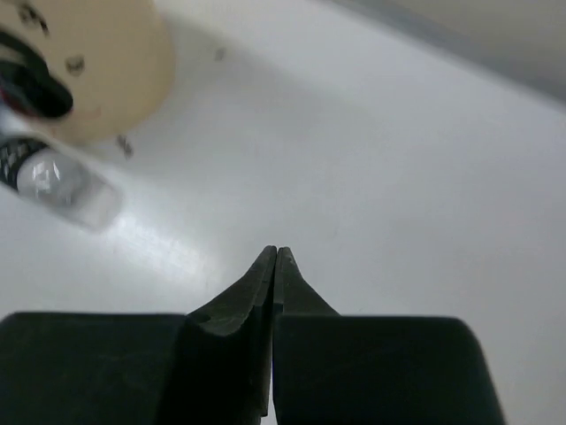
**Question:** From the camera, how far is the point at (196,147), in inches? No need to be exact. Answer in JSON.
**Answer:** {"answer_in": 16}

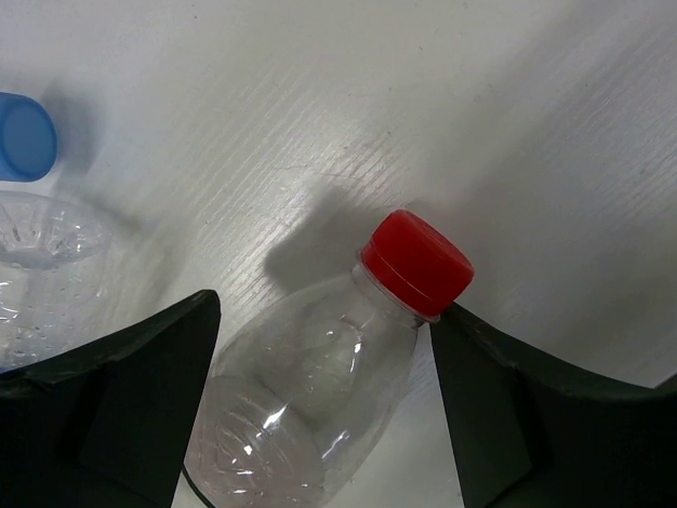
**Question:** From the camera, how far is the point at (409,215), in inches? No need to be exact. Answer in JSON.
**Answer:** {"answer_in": 6}

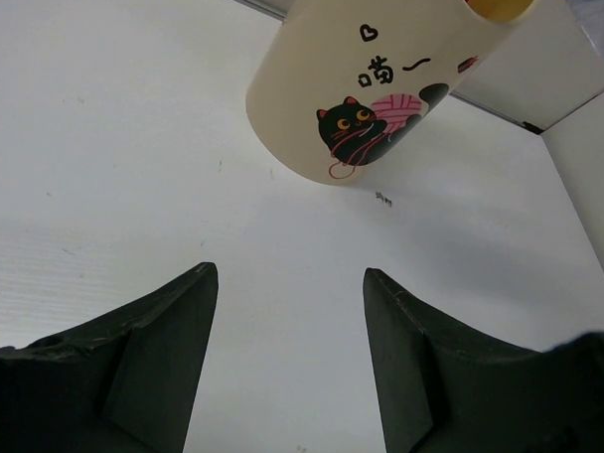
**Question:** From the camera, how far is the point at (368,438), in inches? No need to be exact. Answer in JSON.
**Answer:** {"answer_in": 15}

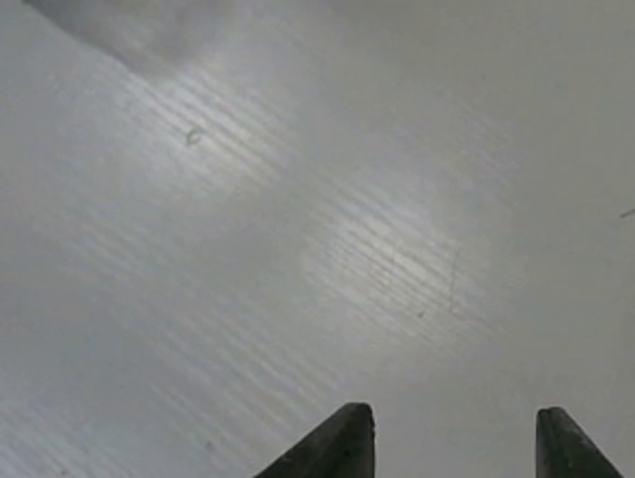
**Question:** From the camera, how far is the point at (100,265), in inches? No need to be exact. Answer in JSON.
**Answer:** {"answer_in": 12}

